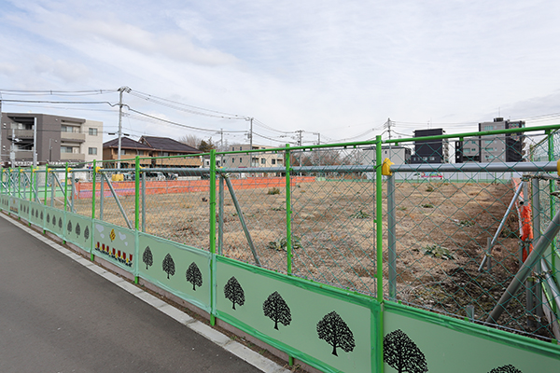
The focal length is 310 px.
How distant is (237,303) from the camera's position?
3697mm

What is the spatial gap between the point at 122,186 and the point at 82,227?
394 inches

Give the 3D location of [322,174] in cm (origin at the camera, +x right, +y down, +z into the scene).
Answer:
(43, -12, 312)

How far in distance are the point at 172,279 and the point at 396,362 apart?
3509mm

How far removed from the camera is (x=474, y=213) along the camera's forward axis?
1529 centimetres

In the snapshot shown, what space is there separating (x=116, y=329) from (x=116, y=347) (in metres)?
0.47

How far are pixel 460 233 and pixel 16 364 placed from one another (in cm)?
1098

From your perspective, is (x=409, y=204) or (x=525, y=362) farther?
(x=409, y=204)

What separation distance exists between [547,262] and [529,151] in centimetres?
166

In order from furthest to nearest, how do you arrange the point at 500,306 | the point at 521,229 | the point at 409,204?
1. the point at 409,204
2. the point at 521,229
3. the point at 500,306

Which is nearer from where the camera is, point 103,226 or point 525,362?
point 525,362

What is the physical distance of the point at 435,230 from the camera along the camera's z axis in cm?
1057

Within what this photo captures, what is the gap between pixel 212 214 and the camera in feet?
13.4

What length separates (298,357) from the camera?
3.02 m

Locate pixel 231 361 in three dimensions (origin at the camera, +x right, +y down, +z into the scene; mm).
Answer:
(-523, 1868, 3275)

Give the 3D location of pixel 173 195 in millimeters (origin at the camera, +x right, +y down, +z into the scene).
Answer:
(-8072, 670, 23172)

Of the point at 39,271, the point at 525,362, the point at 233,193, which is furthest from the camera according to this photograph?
the point at 39,271

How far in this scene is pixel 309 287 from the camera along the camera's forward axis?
115 inches

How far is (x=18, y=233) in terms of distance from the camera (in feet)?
33.1

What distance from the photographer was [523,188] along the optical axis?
5027 mm

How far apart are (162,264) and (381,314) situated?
367 centimetres

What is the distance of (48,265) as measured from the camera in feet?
22.3

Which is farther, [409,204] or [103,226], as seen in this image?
[409,204]
